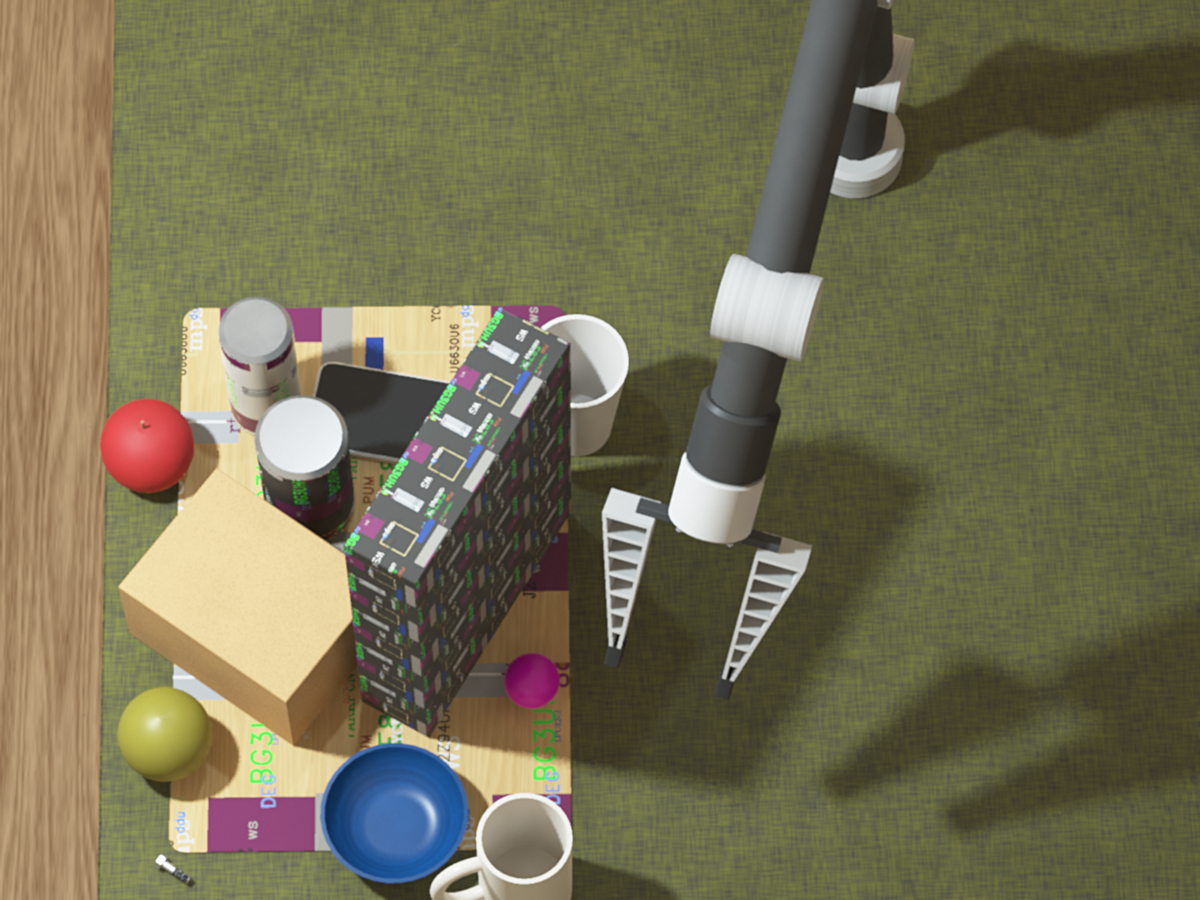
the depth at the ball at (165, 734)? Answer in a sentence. The camera sees the ball at (165, 734) at a depth of 3.2 m.
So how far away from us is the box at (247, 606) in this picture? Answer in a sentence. The z-distance from the camera to the box at (247, 606) is 3.2 m.
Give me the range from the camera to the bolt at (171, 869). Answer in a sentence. As far as I can tell, the bolt at (171, 869) is 3.2 m from the camera.
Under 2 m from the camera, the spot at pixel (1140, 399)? No
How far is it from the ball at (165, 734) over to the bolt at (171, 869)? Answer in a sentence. The segment joining the ball at (165, 734) and the bolt at (171, 869) has a length of 0.1 m.
